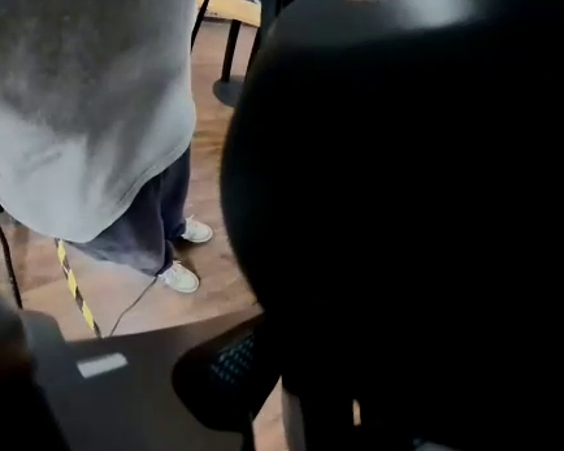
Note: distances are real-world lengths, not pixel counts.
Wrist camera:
How far apart, point to point, are pixel (189, 289) and pixel (191, 255)?
171 millimetres

Is pixel (191, 255) located more distant from the camera compared to pixel (176, 319)? Return a boolean.
true

What's the distance from my viewpoint to pixel (200, 290)?
926 millimetres

Which is nearer to us in this shot, pixel (220, 237) or pixel (174, 289)?
pixel (174, 289)

camera to pixel (196, 235) distance pls
1005 millimetres

